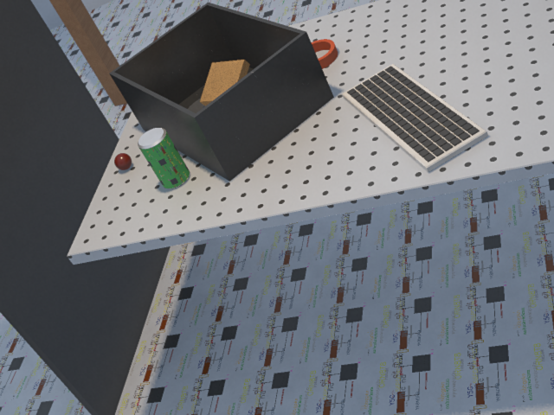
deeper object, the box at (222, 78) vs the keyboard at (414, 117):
The box
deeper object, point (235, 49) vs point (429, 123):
Point (235, 49)
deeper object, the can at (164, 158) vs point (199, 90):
Point (199, 90)
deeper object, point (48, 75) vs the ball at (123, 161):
Point (48, 75)
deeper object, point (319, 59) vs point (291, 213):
Point (319, 59)
